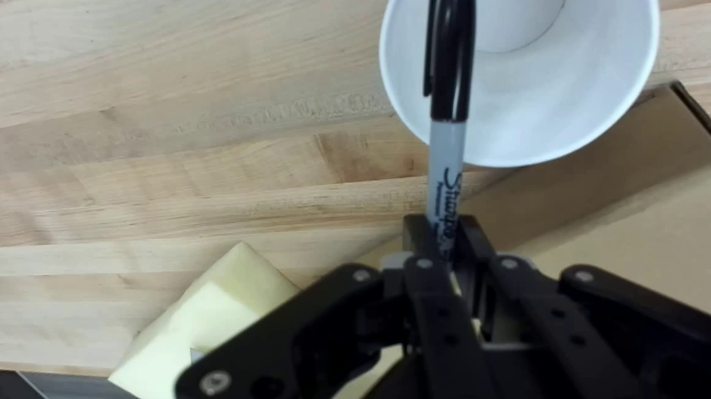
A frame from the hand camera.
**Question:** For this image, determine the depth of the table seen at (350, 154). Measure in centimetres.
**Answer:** Approx. 32.2cm

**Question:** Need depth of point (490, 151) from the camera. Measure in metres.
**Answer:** Approx. 0.179m

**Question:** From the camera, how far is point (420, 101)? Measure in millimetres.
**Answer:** Approx. 183mm

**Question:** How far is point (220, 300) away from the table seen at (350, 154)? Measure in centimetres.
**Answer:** Approx. 16.5cm

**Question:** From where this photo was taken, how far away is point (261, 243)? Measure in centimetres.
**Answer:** Approx. 39.8cm

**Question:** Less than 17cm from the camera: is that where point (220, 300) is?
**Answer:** Nope

